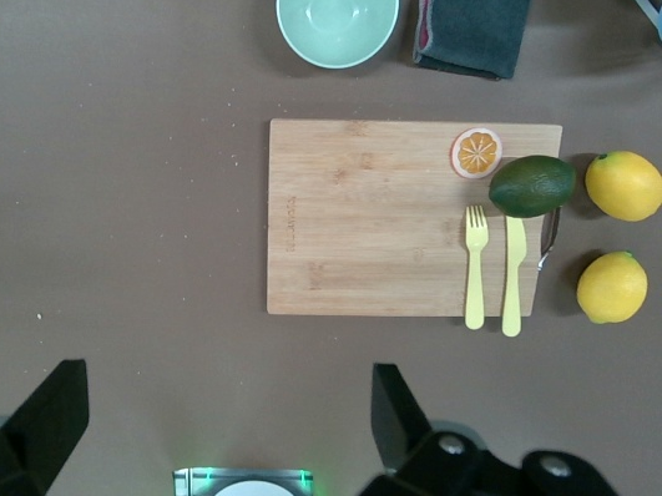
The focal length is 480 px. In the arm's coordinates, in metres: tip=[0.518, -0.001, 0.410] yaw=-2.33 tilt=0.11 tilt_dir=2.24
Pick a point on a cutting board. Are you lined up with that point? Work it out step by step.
Cutting board: pixel (388, 216)
Where the gripper would land: (258, 171)
Gap right in the picture ≈ 0.150 m
Gap up in the picture ≈ -0.051 m
Picture right, in the arm's axes = (cos(yaw), sin(yaw)) = (cos(-2.33), sin(-2.33)) = (-0.688, -0.725)
Picture up, in the arm's axes = (-sin(yaw), cos(yaw)) = (0.725, -0.688)
Move = gap right × picture right + gap up × picture up = 0.150 × (-0.688, -0.725) + (-0.051) × (0.725, -0.688) = (-0.140, -0.074) m
New position = tip + move = (0.518, -0.001) + (-0.140, -0.074) = (0.378, -0.075) m
Length of the move = √((-0.140)² + (-0.074)²) = 0.158 m
Lined up (within 0.02 m)? 0.158 ≥ 0.02, so no
